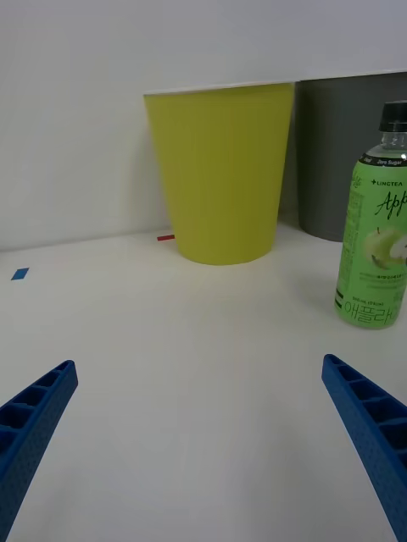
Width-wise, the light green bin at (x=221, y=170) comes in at 17 centimetres.
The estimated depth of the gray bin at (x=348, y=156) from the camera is 45 centimetres.
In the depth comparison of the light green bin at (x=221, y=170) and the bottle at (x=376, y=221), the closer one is the bottle.
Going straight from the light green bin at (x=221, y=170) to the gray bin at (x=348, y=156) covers 18 centimetres.
